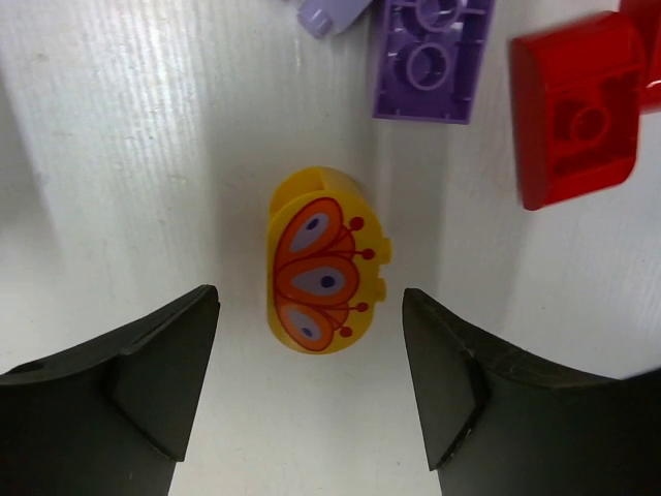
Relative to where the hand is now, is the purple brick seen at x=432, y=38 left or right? right
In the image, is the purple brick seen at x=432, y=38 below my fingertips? no
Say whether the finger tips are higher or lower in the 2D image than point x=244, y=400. higher
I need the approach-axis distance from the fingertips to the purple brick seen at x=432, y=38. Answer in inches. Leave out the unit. 1.7
